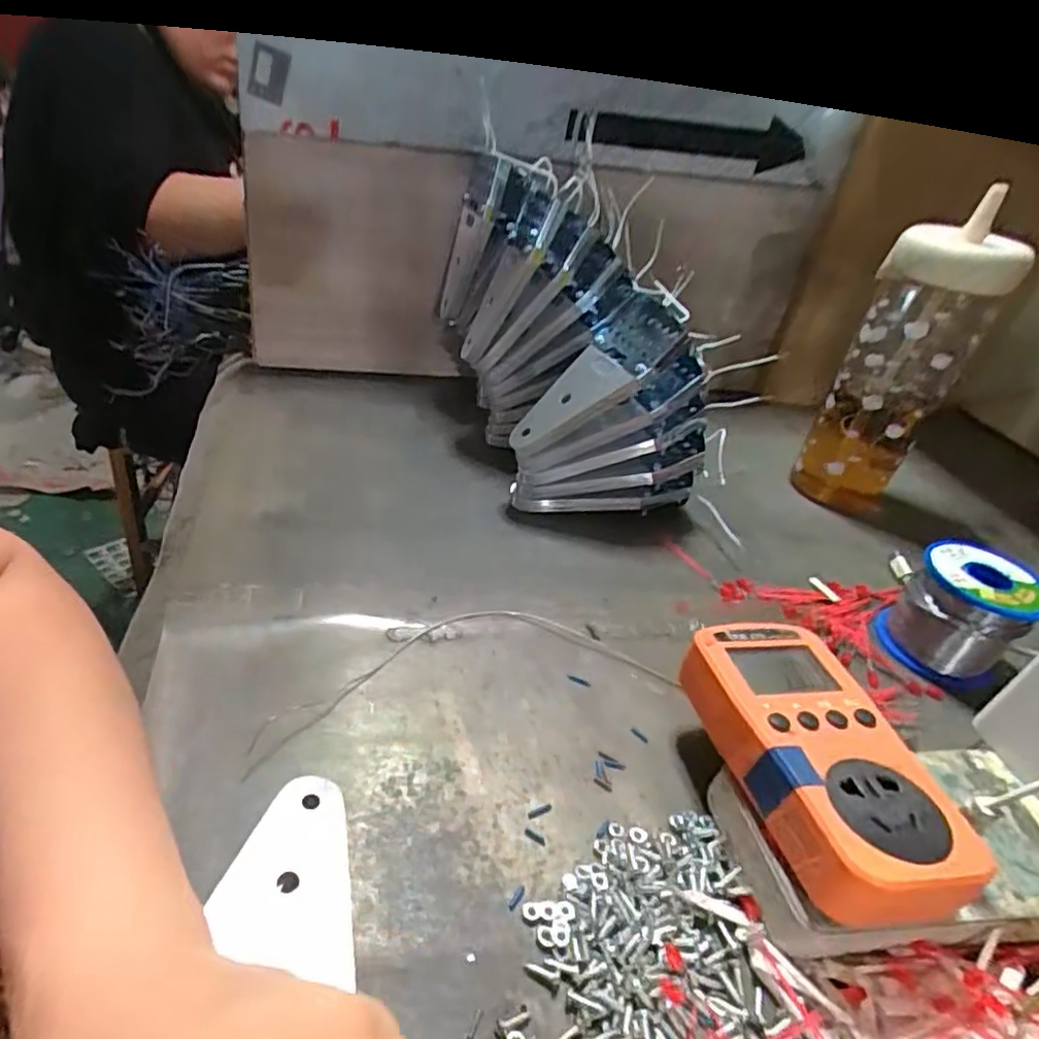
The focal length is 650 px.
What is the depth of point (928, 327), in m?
0.469
